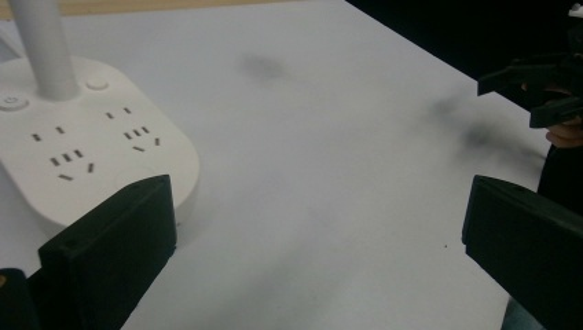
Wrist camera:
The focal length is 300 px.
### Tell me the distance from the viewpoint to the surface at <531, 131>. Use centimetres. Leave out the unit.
48.5

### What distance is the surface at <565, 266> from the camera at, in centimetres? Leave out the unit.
6.2

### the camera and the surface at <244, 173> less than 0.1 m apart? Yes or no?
No

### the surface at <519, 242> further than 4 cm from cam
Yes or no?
Yes

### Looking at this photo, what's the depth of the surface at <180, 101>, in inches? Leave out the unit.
11.5

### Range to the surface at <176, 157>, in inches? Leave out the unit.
8.0

